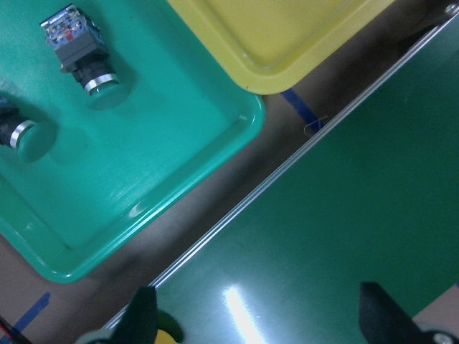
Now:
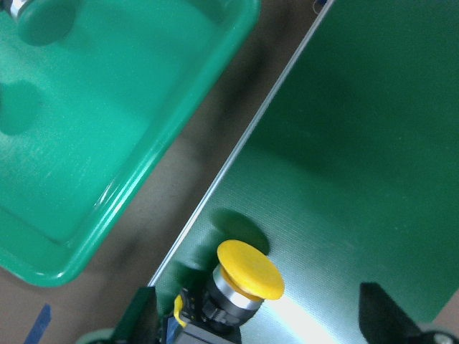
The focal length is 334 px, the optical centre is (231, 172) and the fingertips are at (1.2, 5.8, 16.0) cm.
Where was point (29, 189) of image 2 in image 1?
[61, 205]
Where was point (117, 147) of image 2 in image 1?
[134, 191]
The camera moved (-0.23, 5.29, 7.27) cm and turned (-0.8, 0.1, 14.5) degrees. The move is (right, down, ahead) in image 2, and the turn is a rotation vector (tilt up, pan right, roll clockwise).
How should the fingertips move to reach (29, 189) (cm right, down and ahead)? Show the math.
Match in image 1: (61, 205)
Lens distortion: small
Without the rotation = (61, 205) rotated by (0.8, -0.1, -14.5) degrees = (74, 242)
Shift in y = 242 - 189 = 53 px
Pixels from centre = 242 - 172 = 70 px
Depth = (focal length * move down - pixels from centre * move ahead) / shift = (334 * 5.29 - 70 * 7.27) / 53 = (1766.86 - 508.9) / 53 = 1257.96 / 53 = 23.7 cm
Right of the camera = (x - centre x) * depth / focal length = (29 - 231) * 23.7 / 334 = -14.3 cm
Down from the camera = (y - centre y) * depth / focal length = (189 - 172) * 23.7 / 334 = 1.2 cm
From the fingertips = (right, down, depth) - fingertips = (-14.3, 1.2, 23.7) - (1.2, 5.8, 16.0) = (-15.5, -4.6, 7.7) cm
Would the fingertips close on that exact spot? no
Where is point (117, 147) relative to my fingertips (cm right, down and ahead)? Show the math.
Match in image 1: (134, 191)
Lens distortion: small
Without the rotation = (134, 191) rotated by (0.8, -0.1, -14.5) degrees = (141, 210)
Shift in y = 210 - 147 = 63 px
Pixels from centre = 210 - 172 = 38 px
Depth = (focal length * move down - pixels from centre * move ahead) / shift = (334 * 5.29 - 38 * 7.27) / 63 = (1766.86 - 276.26) / 63 = 1490.6 / 63 = 23.7 cm
Right of the camera = (x - centre x) * depth / focal length = (117 - 231) * 23.7 / 334 = -8.1 cm
Down from the camera = (y - centre y) * depth / focal length = (147 - 172) * 23.7 / 334 = -1.8 cm
From the fingertips = (right, down, depth) - fingertips = (-8.1, -1.8, 23.7) - (1.2, 5.8, 16.0) = (-9.3, -7.6, 7.7) cm
Would the fingertips close on that exact spot? no
